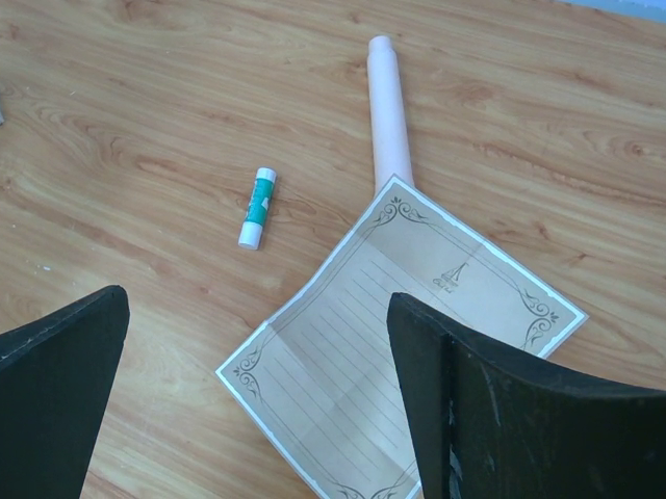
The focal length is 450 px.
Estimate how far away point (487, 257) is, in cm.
36.5
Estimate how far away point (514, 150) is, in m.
0.438
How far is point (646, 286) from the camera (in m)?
0.385
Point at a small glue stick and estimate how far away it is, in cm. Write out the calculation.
Pixel: (263, 184)
Edge pixels: (246, 249), (269, 168)
Size in the image = √((269 - 246)² + (249 - 168)²) = 84 px
Actual size ≈ 8.5 cm
Distance from the camera = focal length × actual size / size in the image = 450 × 8.5 / 84 = 45.5 cm
